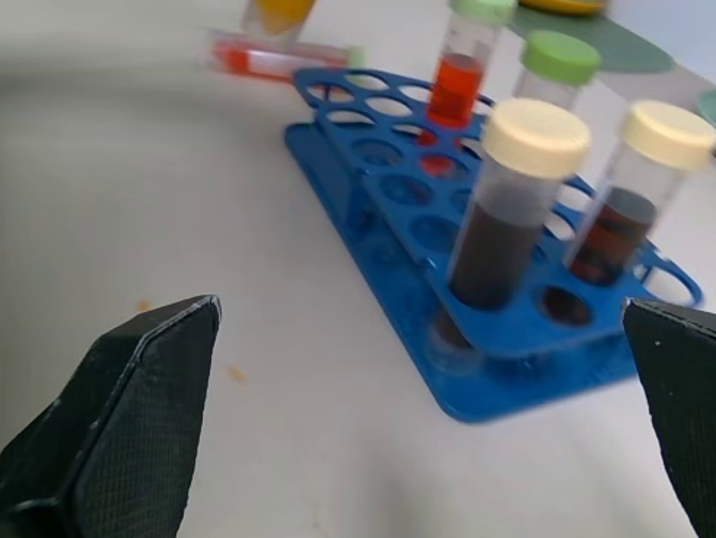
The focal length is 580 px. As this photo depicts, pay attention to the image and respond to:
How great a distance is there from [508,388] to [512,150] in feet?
0.358

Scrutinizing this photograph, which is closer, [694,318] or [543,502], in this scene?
[694,318]

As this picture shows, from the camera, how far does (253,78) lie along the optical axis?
448 mm

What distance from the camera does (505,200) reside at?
0.203 metres

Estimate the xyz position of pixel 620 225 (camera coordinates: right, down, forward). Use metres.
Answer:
(0.112, -0.019, 0.243)

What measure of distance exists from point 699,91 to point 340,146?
21.33 inches

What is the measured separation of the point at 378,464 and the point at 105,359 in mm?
159

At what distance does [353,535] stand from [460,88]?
0.840 ft

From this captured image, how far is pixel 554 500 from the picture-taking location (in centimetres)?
21.2

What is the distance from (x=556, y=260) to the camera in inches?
10.48

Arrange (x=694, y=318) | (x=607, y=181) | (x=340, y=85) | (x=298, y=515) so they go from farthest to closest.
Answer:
1. (x=340, y=85)
2. (x=607, y=181)
3. (x=298, y=515)
4. (x=694, y=318)

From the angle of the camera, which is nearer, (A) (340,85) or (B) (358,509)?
(B) (358,509)

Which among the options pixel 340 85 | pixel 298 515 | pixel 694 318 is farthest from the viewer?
pixel 340 85

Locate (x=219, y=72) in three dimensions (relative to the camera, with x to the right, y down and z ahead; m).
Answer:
(-0.105, -0.149, 0.444)

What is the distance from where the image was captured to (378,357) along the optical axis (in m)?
0.254

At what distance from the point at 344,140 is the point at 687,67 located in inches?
23.36

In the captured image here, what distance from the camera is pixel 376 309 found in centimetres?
27.8

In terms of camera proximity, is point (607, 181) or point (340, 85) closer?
point (607, 181)

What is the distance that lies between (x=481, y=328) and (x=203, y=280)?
5.08 inches

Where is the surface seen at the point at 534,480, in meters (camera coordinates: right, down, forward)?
(0.068, 0.082, 0.219)

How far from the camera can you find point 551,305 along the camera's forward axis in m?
0.249

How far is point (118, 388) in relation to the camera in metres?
0.066

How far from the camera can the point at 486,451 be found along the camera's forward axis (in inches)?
8.89
